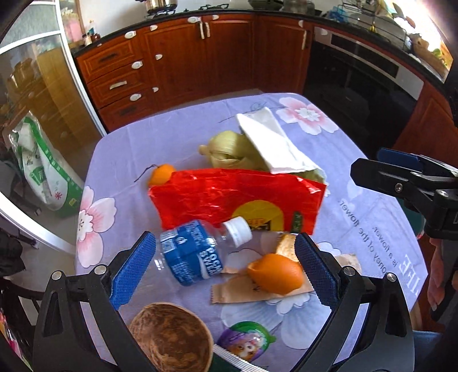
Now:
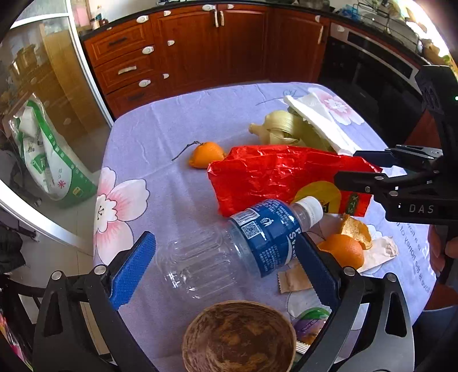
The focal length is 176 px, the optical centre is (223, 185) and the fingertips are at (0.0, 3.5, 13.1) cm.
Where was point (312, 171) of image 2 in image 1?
[246, 191]
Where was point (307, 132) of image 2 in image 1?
[252, 150]
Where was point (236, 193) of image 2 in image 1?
[175, 212]
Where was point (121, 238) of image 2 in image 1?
[95, 246]
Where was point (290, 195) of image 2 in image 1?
[226, 214]
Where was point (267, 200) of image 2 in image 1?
[192, 220]
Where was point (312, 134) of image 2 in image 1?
[255, 152]
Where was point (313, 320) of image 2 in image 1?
[241, 333]
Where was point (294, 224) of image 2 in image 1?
[206, 244]
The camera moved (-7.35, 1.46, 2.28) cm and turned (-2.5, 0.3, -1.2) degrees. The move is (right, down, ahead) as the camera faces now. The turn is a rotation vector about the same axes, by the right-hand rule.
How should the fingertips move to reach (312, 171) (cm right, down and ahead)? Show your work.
Same point in image 1: (246, 191)
Lens distortion: too large to triangulate
Estimated depth ≈ 17.3 cm
Right of the camera ≈ 9.6 cm
Down from the camera ≈ -1.5 cm
Offset = (right, down, depth) - fingertips = (9.6, -1.5, 17.3) - (0.0, 3.5, 13.1) = (9.6, -5.0, 4.2) cm
Between the fingers? no
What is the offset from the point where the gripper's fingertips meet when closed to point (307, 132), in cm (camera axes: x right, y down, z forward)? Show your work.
Same point in image 1: (252, 150)
Lens distortion: too large to triangulate
Estimated depth ≈ 20.2 cm
Right of the camera ≈ 10.9 cm
Down from the camera ≈ -6.9 cm
Offset = (right, down, depth) - fingertips = (10.9, -6.9, 20.2) - (0.0, 3.5, 13.1) = (10.9, -10.4, 7.1) cm
Between the fingers? no
